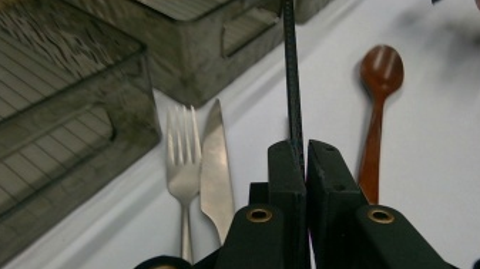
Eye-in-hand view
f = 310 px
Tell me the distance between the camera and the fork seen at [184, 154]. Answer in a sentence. The depth is 22.1 centimeters.
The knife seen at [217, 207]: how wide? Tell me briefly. Roughly 1.8 centimeters.
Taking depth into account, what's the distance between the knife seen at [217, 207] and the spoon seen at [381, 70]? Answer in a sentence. They're about 19.3 centimeters apart.
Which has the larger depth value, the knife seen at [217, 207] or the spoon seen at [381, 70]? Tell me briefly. The spoon, by depth.
